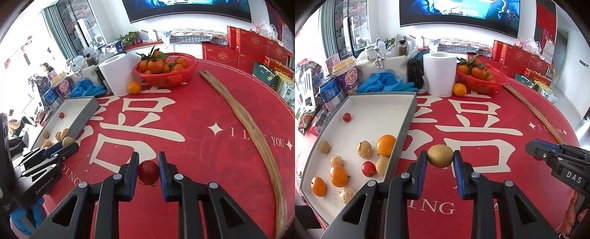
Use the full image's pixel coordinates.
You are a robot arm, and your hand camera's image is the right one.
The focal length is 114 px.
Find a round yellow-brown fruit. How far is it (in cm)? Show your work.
Location: (440, 155)
Opposite edges: (427, 155), (453, 155)
Apparent span = 453 - 427 = 26 px
True span ≈ 2.6 cm
Distance from the camera = focal length · true span / apparent span = 114 · 2.6 / 26 = 11.4 cm
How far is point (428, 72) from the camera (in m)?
0.23
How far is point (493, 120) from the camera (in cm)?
22.2
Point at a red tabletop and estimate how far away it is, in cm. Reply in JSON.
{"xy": [479, 117], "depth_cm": 22.7}
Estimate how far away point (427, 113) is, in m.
0.23
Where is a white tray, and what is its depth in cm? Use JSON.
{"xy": [404, 128], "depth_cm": 17.1}
